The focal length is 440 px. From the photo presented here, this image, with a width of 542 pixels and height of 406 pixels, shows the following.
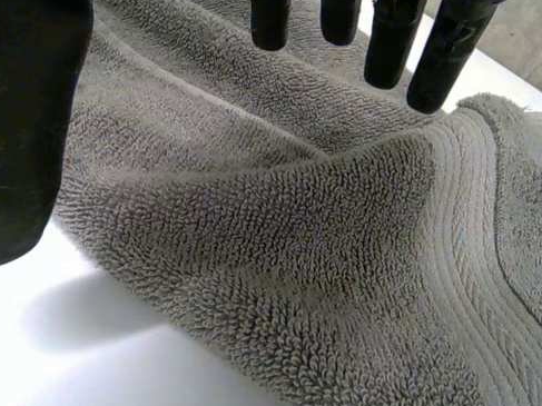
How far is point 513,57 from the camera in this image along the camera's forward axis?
2.007 ft

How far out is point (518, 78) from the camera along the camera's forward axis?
0.604 meters

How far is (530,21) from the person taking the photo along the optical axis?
59.0 centimetres

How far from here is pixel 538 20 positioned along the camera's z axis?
0.583m

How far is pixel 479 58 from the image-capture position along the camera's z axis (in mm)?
612

